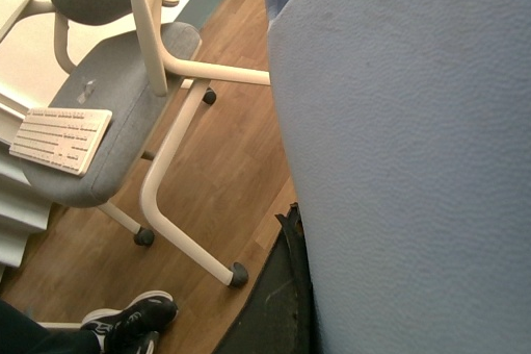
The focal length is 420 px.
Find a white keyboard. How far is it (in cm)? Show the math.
Pixel: (60, 138)
Edges: (49, 167), (68, 108)
Span in pixels = √((68 - 49)² + (167 - 108)²) = 62 px
Actual span ≈ 12.9 cm
Distance = focal length × actual span / span in pixels = 420 × 12.9 / 62 = 87.4 cm
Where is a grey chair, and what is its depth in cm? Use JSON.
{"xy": [112, 81], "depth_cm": 84.6}
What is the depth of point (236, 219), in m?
1.089
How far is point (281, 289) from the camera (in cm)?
6.9
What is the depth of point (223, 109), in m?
1.397
